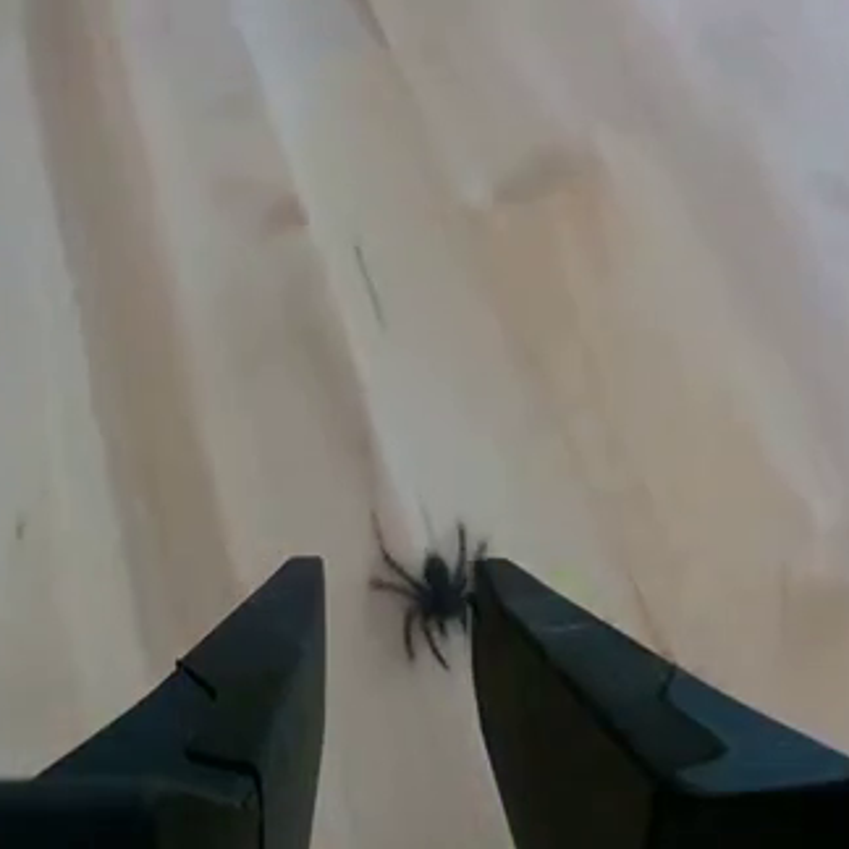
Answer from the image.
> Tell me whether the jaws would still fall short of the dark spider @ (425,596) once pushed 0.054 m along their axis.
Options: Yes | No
Yes
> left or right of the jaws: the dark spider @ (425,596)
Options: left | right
right
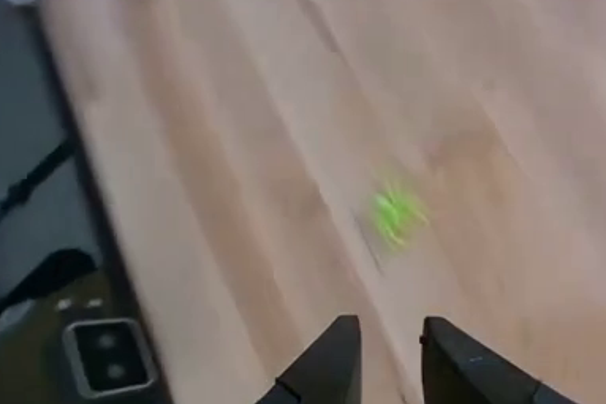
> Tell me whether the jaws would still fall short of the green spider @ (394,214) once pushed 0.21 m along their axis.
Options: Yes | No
No
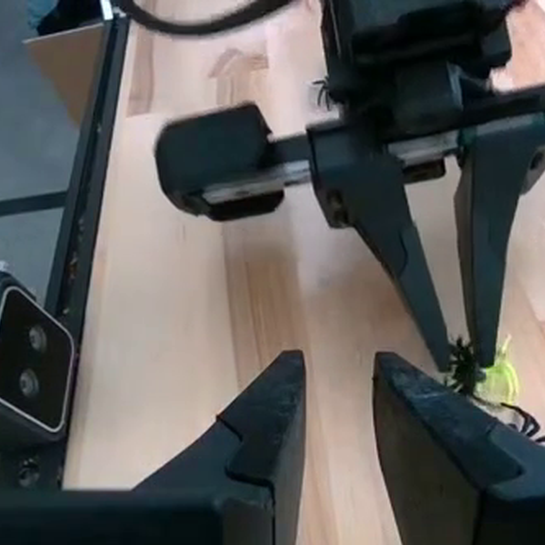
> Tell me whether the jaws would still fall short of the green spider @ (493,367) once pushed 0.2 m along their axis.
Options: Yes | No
No
